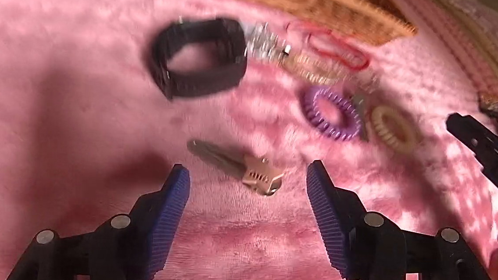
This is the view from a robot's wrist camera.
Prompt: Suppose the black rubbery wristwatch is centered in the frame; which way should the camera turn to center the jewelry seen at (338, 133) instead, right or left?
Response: right

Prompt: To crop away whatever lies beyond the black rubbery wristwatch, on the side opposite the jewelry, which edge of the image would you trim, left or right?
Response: left

